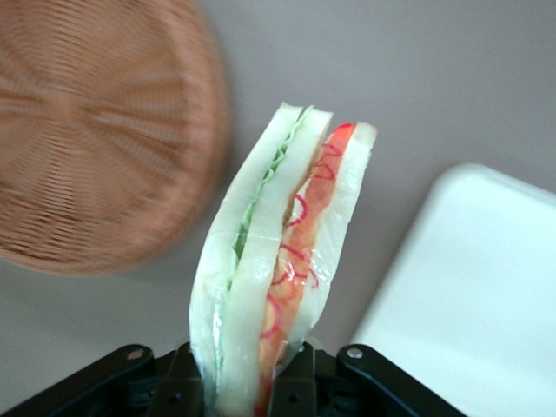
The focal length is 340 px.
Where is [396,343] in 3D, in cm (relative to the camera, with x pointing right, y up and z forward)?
(12.8, -14.3, 36.9)

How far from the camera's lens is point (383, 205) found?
1.066 feet

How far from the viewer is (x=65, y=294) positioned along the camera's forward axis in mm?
373

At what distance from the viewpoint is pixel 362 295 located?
0.355 metres

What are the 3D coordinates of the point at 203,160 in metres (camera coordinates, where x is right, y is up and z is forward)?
(-0.062, 0.042, 0.271)

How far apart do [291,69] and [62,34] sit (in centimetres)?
19.6

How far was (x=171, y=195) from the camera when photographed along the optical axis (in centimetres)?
30.8

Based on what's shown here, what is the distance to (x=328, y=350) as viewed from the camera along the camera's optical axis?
0.378 m

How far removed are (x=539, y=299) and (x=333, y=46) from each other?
1.065 feet

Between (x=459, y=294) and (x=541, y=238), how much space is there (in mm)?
94

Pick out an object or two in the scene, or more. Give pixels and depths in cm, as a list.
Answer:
- sandwich [282, 261]: 10.7 cm
- reddish-brown woven basket [96, 140]: 30.9 cm
- cream tray [473, 296]: 34.7 cm

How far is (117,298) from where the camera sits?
1.218 feet

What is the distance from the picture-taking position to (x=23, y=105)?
302 millimetres

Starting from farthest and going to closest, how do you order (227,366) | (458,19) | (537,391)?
(537,391)
(458,19)
(227,366)

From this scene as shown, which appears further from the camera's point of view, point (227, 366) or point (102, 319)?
point (102, 319)

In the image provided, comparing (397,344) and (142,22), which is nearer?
(142,22)

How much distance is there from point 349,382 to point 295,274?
0.037m

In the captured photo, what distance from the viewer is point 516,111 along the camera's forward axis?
0.965 feet
